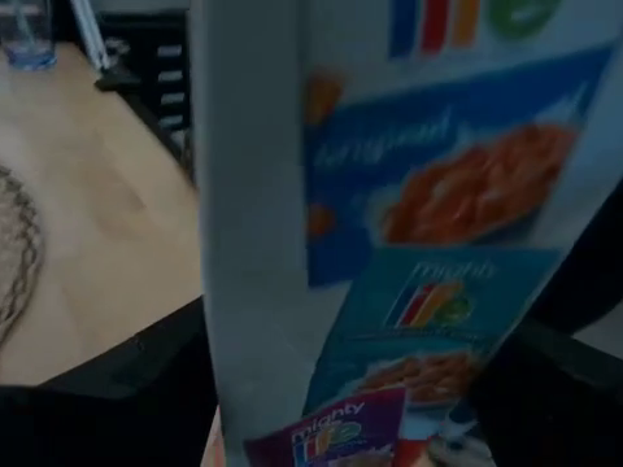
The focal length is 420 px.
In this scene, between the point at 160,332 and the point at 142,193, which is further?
the point at 142,193

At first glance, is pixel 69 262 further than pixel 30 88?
No

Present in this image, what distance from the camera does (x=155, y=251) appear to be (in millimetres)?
360

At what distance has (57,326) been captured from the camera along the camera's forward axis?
11.41 inches

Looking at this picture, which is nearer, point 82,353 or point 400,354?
point 400,354

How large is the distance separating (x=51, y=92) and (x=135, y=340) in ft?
1.917

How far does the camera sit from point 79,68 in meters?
0.602

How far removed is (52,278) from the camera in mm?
319

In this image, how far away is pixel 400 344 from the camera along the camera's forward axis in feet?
0.244

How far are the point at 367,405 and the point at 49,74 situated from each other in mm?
662

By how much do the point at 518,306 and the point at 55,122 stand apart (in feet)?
1.791

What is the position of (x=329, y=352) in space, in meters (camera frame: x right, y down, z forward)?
(0.003, 0.021, 0.073)

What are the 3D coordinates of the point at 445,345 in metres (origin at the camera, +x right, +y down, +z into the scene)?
(0.024, 0.020, 0.076)

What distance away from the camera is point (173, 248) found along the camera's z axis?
367 millimetres

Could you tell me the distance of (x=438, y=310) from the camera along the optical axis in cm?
7.0

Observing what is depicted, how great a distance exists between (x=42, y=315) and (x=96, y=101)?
0.343m

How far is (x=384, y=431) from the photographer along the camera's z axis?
92 mm
